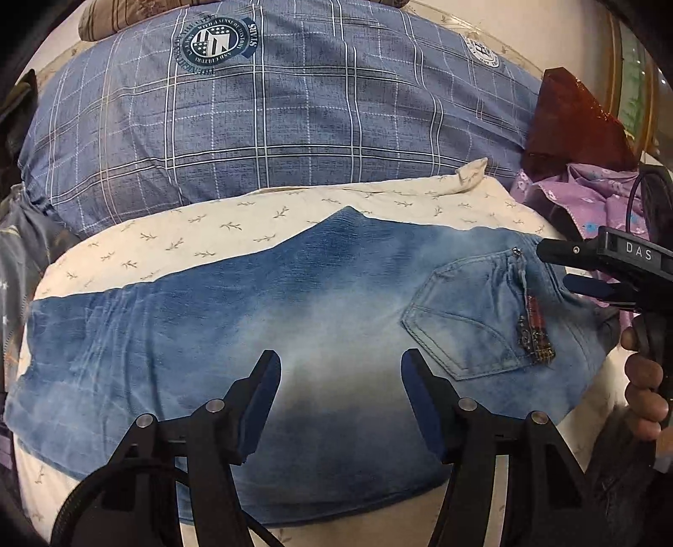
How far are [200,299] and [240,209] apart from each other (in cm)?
21.0

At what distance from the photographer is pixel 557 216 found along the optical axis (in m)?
0.330

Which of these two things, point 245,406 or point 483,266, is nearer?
point 245,406

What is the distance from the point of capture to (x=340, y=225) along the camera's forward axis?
0.267 meters

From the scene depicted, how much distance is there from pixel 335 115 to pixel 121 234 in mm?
424

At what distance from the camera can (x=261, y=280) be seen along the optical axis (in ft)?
0.745

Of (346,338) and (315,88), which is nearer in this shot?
(346,338)

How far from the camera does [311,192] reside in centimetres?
42.7

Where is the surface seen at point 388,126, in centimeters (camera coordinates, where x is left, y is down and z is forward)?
(-9.5, -30.4, 42.6)

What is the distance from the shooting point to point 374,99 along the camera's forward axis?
1.294ft

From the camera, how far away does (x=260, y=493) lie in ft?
0.401

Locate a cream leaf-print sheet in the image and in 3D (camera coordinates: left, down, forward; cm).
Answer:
[236, 223], at (14.8, -8.8, 34.4)

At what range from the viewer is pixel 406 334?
0.207 m

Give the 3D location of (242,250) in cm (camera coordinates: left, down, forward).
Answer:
(12.0, -4.3, 30.4)

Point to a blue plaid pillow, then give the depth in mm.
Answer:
(274,118), 382 mm

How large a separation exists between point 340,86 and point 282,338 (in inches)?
17.60

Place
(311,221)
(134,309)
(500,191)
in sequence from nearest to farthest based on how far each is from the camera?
(134,309), (311,221), (500,191)

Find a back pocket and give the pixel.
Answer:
[459, 324]

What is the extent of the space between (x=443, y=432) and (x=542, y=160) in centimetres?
70.2

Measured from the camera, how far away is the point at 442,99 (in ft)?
1.347
